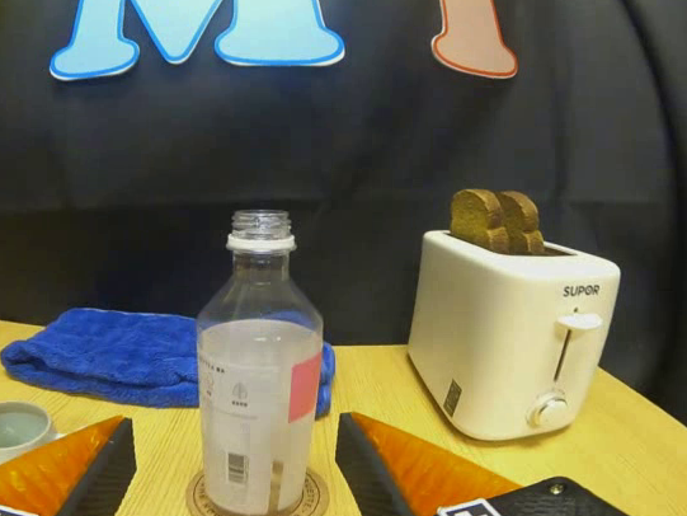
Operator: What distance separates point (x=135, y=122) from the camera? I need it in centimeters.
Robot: Roughly 39.4 cm.
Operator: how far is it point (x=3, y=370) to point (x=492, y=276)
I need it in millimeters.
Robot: Estimated: 463 mm.
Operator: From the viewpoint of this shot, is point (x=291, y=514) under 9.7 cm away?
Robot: no
